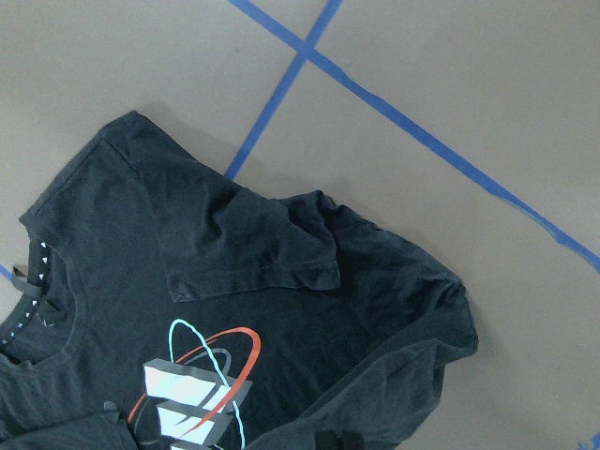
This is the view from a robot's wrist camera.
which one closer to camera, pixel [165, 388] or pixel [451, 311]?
Pixel [451, 311].
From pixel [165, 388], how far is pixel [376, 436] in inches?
12 inches.
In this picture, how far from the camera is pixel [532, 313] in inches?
14 inches.
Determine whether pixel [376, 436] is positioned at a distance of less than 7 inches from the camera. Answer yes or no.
No.
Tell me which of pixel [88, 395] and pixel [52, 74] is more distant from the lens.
Pixel [88, 395].
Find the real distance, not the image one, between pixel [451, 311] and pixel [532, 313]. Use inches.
3 inches.
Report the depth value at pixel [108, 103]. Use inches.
17 inches.
